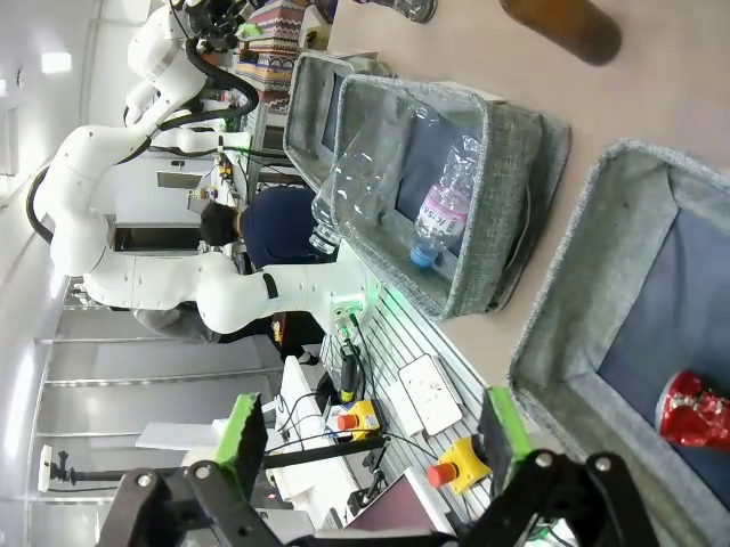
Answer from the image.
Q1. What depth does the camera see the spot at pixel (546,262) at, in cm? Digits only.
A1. 38.1

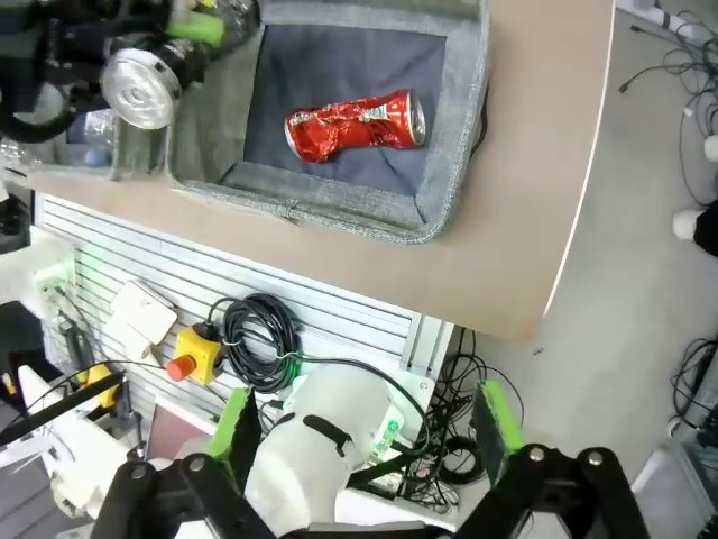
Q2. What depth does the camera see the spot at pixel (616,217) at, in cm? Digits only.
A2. 101.9

